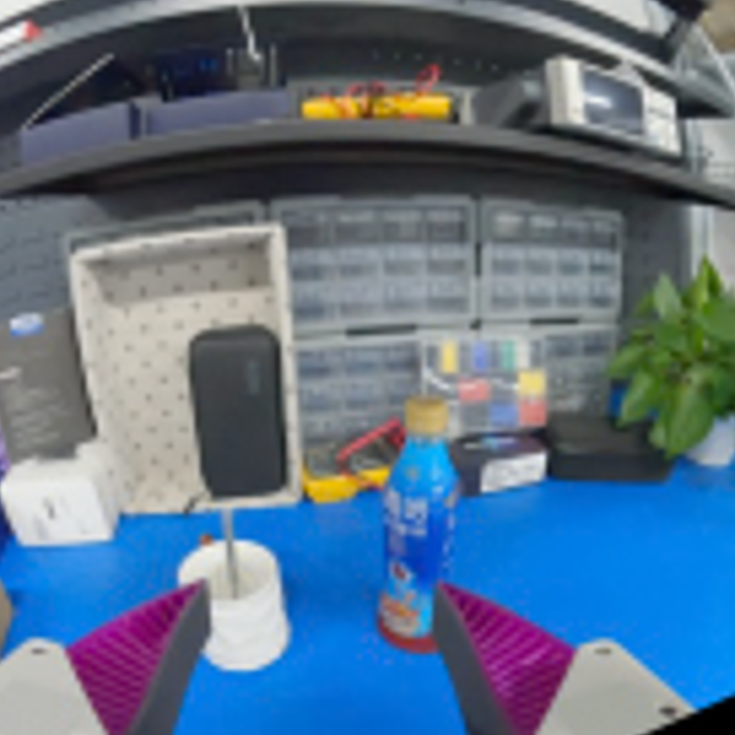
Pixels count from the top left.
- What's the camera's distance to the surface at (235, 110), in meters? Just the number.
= 0.498
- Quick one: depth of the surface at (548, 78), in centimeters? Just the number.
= 44.9
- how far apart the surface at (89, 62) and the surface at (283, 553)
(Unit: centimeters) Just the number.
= 77.0
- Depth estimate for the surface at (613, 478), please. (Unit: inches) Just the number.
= 24.0
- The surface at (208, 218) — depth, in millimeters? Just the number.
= 573
